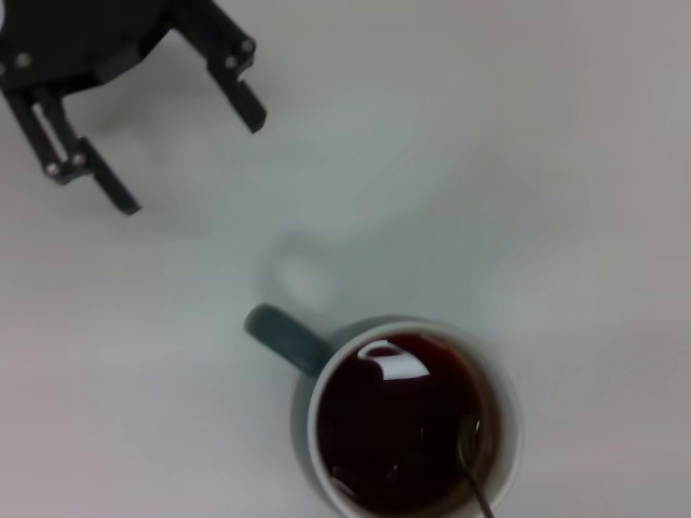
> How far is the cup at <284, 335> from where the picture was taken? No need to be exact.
About 0.26 m
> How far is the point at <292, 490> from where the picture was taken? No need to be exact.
About 0.31 m
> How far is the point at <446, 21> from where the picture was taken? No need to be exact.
About 0.36 m
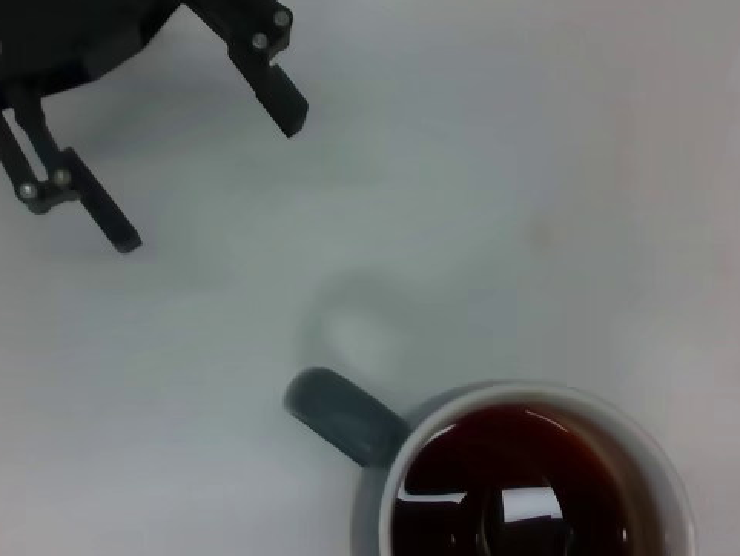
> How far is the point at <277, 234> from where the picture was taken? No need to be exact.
About 0.34 m
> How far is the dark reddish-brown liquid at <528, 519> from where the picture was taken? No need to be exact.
About 0.29 m
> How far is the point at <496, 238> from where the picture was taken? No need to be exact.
About 0.34 m
